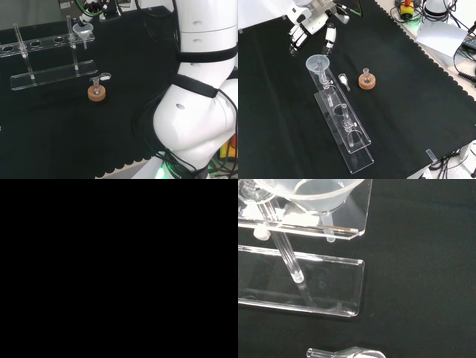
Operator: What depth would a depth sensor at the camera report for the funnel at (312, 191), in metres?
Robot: 0.19 m
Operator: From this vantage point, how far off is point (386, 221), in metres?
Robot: 0.43 m
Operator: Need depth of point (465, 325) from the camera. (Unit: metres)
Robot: 0.34 m
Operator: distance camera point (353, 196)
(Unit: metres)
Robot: 0.20 m
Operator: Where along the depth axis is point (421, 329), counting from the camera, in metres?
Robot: 0.33 m
